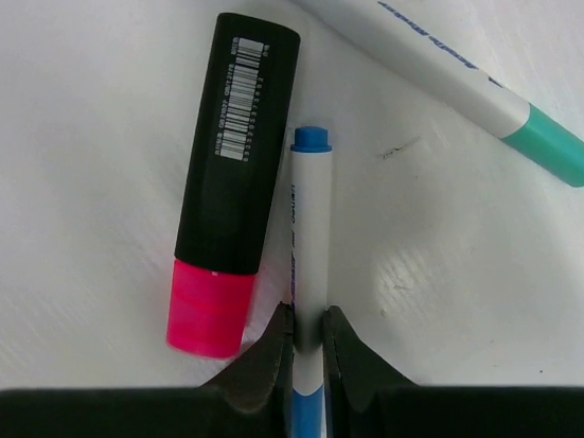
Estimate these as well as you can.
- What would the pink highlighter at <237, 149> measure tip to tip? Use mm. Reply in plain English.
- I'd guess 103 mm.
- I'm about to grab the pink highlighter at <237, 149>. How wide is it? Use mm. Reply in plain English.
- 26 mm or so.
